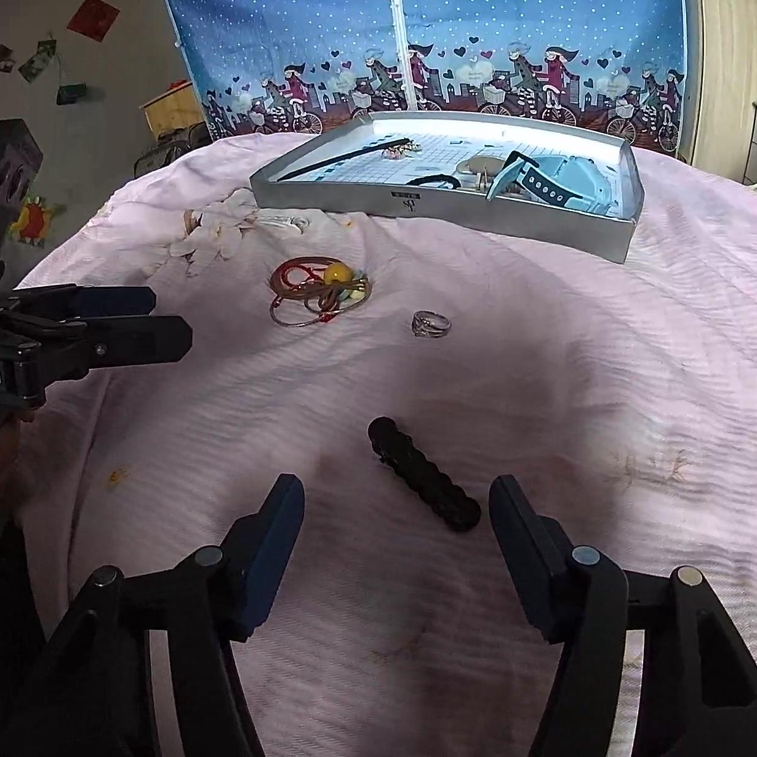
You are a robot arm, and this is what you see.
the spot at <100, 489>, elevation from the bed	2 cm
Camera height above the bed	13 cm
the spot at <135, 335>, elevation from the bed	7 cm
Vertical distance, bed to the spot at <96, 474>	2 cm
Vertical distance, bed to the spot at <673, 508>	0 cm
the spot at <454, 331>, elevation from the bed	0 cm
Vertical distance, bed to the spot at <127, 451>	2 cm
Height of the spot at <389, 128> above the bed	3 cm
